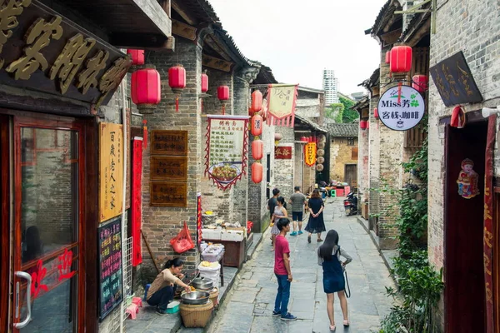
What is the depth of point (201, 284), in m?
8.227
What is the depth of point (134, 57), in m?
7.113
